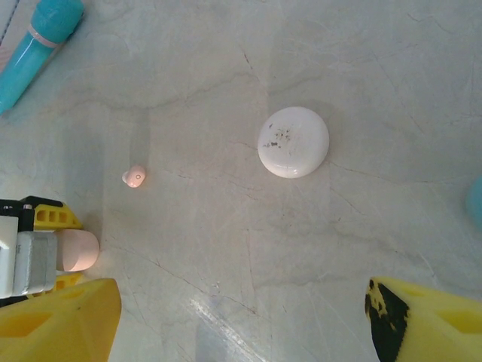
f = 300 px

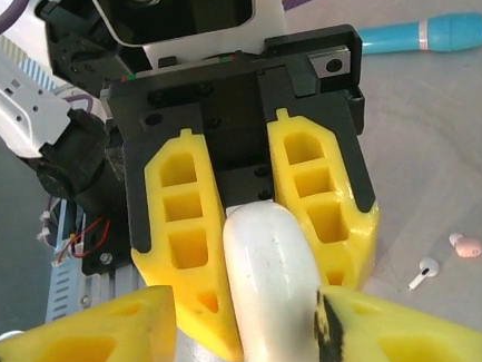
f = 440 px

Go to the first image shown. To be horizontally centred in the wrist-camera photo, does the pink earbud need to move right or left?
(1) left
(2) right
(2) right
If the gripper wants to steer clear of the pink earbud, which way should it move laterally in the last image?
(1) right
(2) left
(2) left
